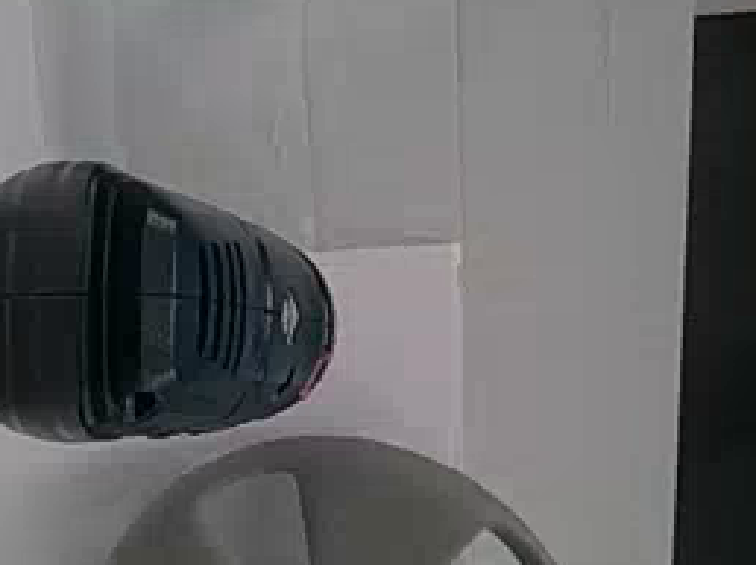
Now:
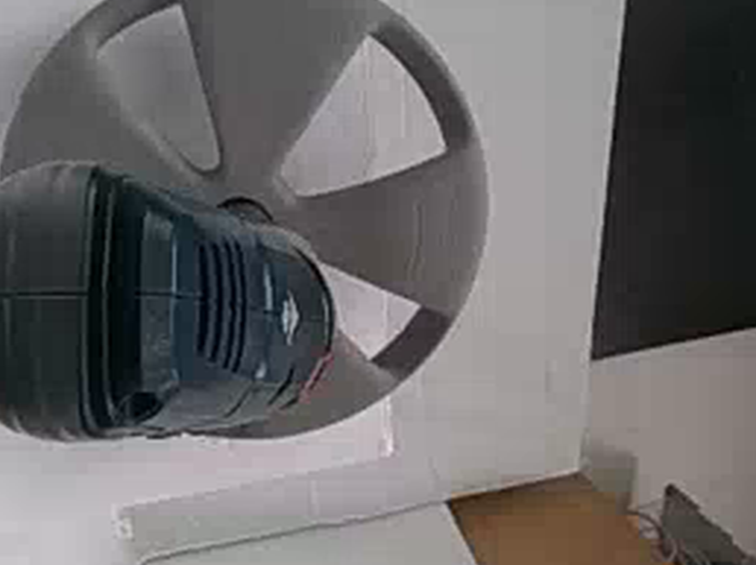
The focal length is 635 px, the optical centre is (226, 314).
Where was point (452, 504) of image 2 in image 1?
out of view
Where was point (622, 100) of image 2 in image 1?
[685, 415]
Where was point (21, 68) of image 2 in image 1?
[128, 472]
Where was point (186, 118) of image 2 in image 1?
[278, 530]
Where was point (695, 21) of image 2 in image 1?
[753, 349]
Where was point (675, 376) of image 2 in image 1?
out of view
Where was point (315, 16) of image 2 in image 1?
[427, 514]
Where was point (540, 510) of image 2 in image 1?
out of view
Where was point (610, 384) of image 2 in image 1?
out of view
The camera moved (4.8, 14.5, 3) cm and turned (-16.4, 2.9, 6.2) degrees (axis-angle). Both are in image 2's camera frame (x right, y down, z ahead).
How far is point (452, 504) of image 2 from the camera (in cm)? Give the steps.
In image 1: out of view, so can't triangulate
Depth by eye ≈ 136.0 cm
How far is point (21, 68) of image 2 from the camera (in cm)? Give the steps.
In image 1: (128, 472)
Lens distortion: small
Without the rotation = (128, 472) rotated by (16.4, -2.9, -6.2) degrees = (106, 299)
Disparity in y = 299 − 68 = 231 px
Pixels from centre = 299 − 314 = -15 px
Depth = (focal length × move down − pixels from centre × move ahead) ÷ disparity = (635 × 14.5 − (-15) × 3) ÷ 231 = (9207.5 − (-45)) ÷ 231 = 9252.5 ÷ 231 = 40.1 cm
